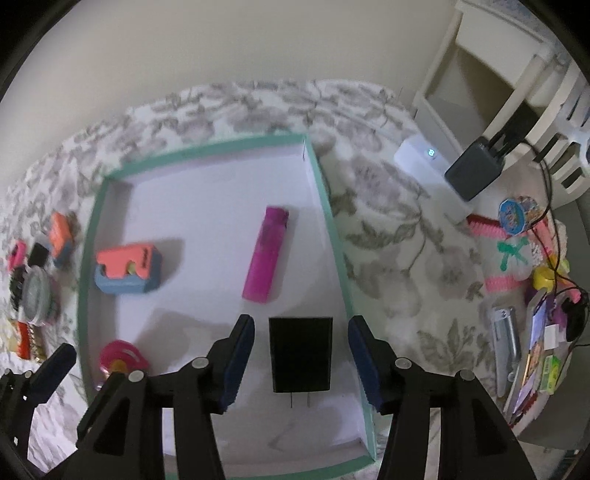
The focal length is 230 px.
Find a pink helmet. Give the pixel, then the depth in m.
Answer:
(122,355), 0.117 m

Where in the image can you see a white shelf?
[479,74]

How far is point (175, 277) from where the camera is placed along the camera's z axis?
17.2cm

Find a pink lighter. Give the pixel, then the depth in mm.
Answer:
(267,255), 175 mm

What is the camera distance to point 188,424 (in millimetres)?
46

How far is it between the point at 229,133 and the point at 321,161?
11.9cm

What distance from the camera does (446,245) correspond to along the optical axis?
20.9 centimetres

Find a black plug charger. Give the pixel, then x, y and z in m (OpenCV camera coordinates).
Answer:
(301, 355), at (0.001, 0.060, 0.135)

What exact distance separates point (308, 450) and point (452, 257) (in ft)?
0.761

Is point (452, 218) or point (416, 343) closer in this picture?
point (416, 343)

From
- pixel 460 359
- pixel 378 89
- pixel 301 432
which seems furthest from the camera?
pixel 378 89

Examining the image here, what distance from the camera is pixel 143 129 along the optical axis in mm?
235

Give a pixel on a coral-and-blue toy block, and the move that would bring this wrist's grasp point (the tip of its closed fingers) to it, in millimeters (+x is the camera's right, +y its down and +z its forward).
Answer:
[127,271], offset (-144, -27, 21)

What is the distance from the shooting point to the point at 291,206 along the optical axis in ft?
0.665

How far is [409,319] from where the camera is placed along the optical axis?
17.9 cm

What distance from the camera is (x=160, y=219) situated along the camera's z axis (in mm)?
188

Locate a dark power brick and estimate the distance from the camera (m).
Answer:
(474, 172), 0.167 m

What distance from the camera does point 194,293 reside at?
169 mm

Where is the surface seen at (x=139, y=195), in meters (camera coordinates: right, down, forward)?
(-0.172, -0.069, 0.195)

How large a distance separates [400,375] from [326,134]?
26.3 cm

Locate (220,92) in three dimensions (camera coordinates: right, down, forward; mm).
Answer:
(-123, -263, 269)

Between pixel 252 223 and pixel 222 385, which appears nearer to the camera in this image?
pixel 222 385

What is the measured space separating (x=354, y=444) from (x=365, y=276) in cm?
14.8
